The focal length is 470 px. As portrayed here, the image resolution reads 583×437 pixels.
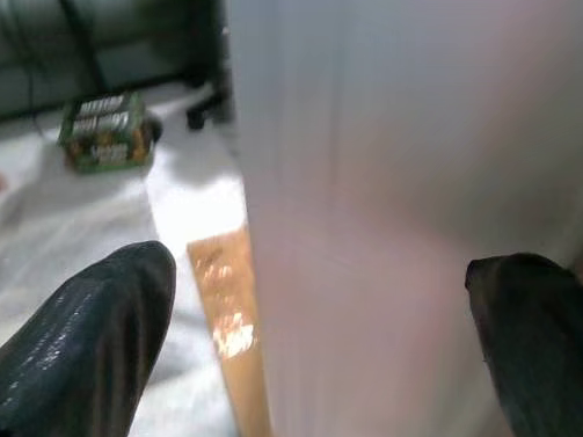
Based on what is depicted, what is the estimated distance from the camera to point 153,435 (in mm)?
870

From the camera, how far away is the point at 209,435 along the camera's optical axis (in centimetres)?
86.8

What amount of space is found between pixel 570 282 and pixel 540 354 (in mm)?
14

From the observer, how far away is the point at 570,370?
0.224 feet

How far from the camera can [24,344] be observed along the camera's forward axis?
0.194ft

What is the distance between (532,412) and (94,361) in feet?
0.231

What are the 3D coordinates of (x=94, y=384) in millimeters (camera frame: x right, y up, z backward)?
(-27, -23, -63)

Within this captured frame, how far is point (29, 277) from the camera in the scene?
1.145 metres

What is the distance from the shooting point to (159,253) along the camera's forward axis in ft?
0.323

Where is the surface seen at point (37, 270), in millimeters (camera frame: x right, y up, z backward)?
(-645, -133, -1162)

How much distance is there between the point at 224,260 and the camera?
1154mm

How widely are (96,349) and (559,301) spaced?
0.233ft

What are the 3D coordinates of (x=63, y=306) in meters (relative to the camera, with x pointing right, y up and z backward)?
(-0.033, -0.013, -0.066)

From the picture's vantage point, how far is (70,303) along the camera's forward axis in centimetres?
6.7

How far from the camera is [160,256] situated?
97 mm
